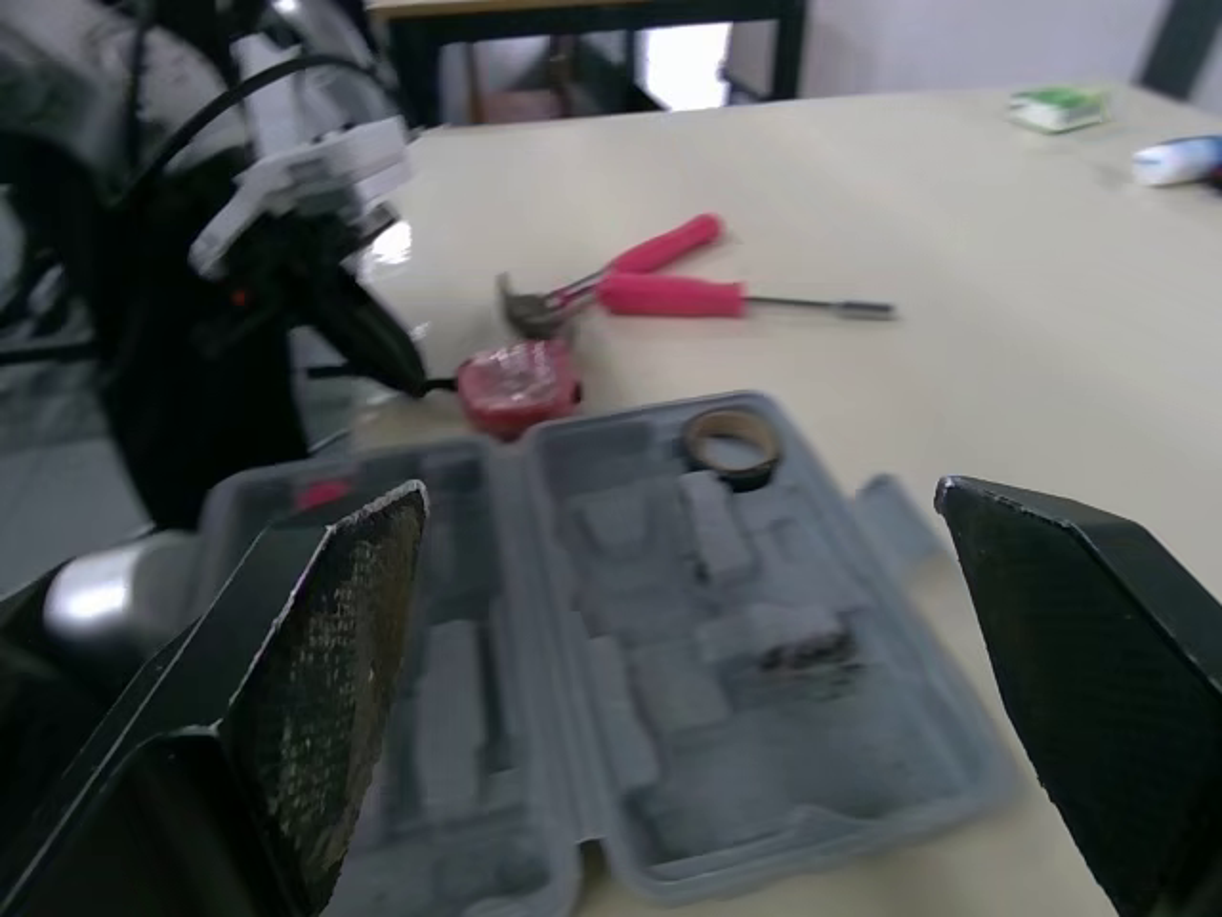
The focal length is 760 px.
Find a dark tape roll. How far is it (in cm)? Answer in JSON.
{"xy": [718, 425], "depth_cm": 34.6}
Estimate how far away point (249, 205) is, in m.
0.285
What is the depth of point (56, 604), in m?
0.346
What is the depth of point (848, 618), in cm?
26.6
